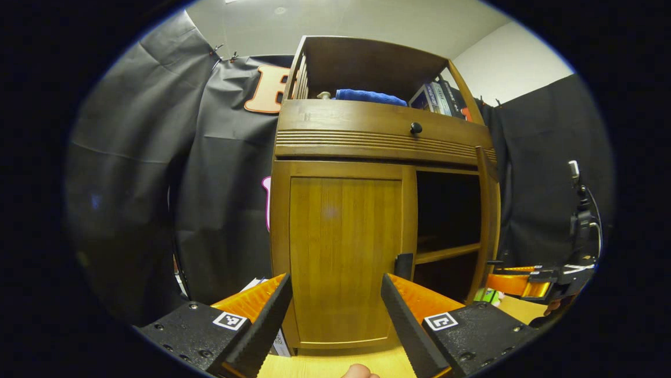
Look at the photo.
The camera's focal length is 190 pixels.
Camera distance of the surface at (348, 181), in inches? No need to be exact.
approximately 12 inches
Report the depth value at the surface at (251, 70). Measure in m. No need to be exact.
approximately 0.70 meters
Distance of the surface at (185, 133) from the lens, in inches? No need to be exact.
approximately 17 inches
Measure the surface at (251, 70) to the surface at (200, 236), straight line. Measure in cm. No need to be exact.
approximately 90 centimeters
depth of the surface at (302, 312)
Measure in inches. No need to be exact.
approximately 11 inches
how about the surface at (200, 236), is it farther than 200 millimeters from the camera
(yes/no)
yes
